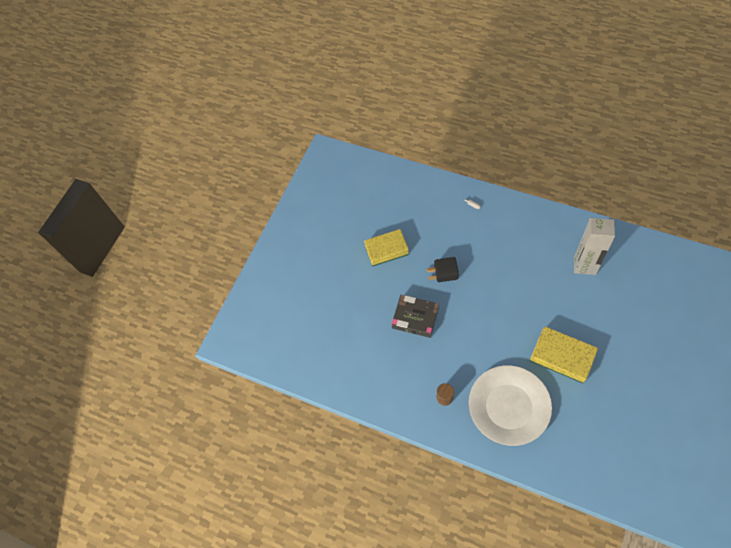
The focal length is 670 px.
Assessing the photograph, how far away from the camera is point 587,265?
140.3 centimetres

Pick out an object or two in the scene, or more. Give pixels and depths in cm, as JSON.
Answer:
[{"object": "cylinder", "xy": [445, 394], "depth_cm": 130.4}, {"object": "sponge", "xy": [386, 247], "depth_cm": 148.0}, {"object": "box", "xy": [594, 246], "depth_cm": 132.9}]

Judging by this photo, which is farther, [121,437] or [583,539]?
[121,437]

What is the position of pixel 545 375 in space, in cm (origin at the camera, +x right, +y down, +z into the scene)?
(36.4, 20.7, 134.8)

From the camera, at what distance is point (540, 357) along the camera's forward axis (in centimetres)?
133.6

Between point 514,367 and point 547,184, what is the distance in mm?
1477

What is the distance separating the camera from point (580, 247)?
4.546ft

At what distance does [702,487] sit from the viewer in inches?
48.36

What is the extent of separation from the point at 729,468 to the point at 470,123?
1.882m

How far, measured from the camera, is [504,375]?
1343mm

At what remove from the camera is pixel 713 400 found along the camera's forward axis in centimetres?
129.6

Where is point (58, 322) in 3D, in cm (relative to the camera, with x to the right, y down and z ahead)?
(-118.7, 18.9, 256.7)

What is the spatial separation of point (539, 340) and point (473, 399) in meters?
0.183

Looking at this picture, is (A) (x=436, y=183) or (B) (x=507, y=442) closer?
(B) (x=507, y=442)

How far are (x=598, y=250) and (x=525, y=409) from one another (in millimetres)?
351

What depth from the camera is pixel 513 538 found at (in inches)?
81.97

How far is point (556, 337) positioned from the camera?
4.434 ft

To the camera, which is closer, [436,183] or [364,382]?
[364,382]
